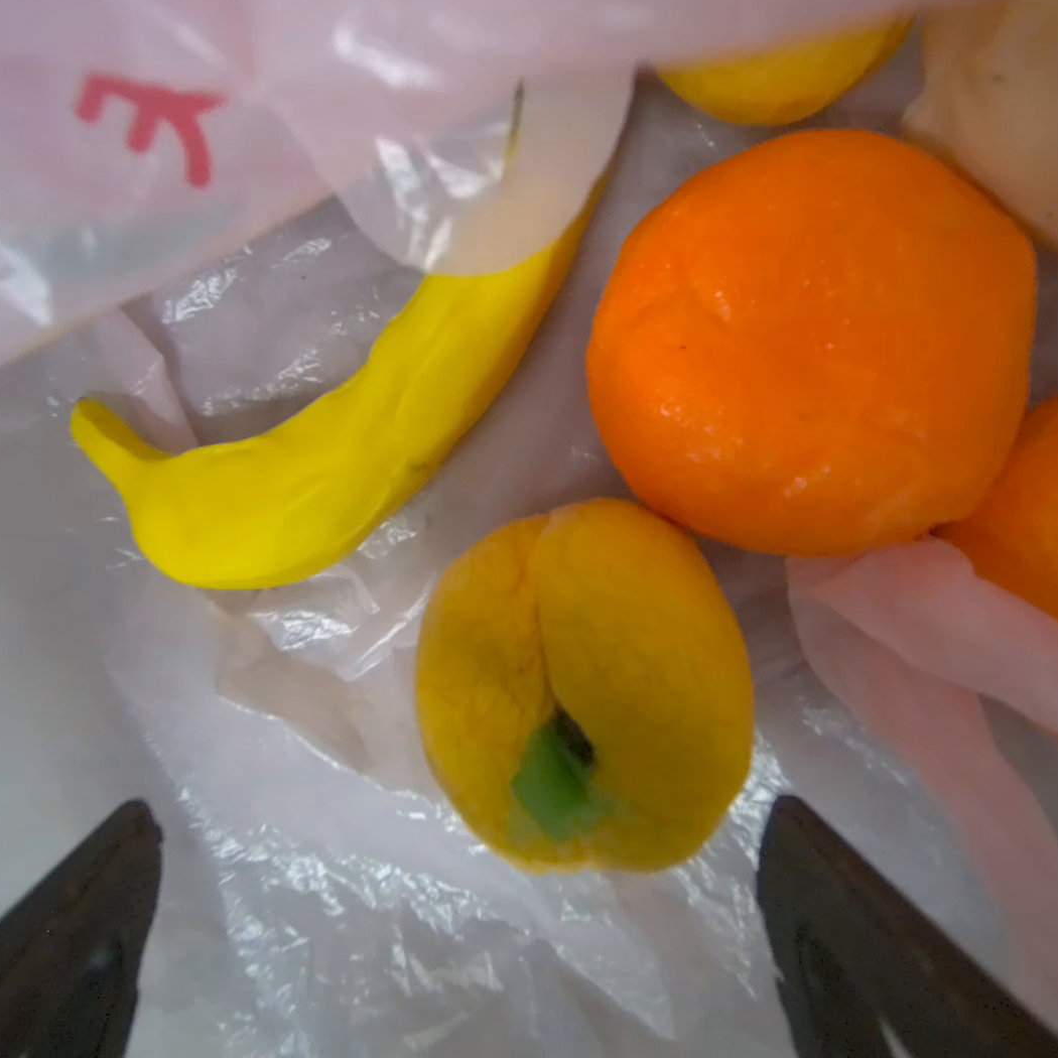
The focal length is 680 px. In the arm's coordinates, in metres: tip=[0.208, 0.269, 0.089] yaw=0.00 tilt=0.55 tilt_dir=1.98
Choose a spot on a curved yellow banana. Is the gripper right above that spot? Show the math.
Curved yellow banana: pixel (326, 467)
Going straight down, the gripper lands at: (481, 773)
Error right in the picture ≈ -0.036 m
Error up in the picture ≈ 0.048 m
Picture right, in the arm's axes = (cos(yaw), sin(yaw)) = (cos(0.00), sin(0.00)) = (1.000, 0.000)
Picture up, in the arm's axes = (-sin(yaw), cos(yaw)) = (0.000, 1.000)
Move = error right × picture right + error up × picture up = -0.036 × (1.000, 0.000) + 0.048 × (0.000, 1.000) = (-0.036, 0.048) m
Target = tip + move = (0.208, 0.269) + (-0.036, 0.048) = (0.172, 0.317) m
Distance to move = √((-0.036)² + 0.048²) = 0.060 m
Lined up (within 0.02 m)? 0.060 ≥ 0.02, so no
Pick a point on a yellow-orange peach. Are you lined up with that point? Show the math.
Yellow-orange peach: pixel (588, 686)
Going straight down, the gripper lands at: (481, 773)
Error right in the picture ≈ 0.017 m
Error up in the picture ≈ 0.015 m
Picture right, in the arm's axes = (cos(yaw), sin(yaw)) = (cos(0.00), sin(0.00)) = (1.000, 0.000)
Picture up, in the arm's axes = (-sin(yaw), cos(yaw)) = (0.000, 1.000)
Move = error right × picture right + error up × picture up = 0.017 × (1.000, 0.000) + 0.015 × (0.000, 1.000) = (0.017, 0.015) m
Target = tip + move = (0.208, 0.269) + (0.017, 0.015) = (0.225, 0.284) m
Distance to move = √(0.017² + 0.015²) = 0.023 m
Lined up (within 0.02 m)? 0.023 ≥ 0.02, so no
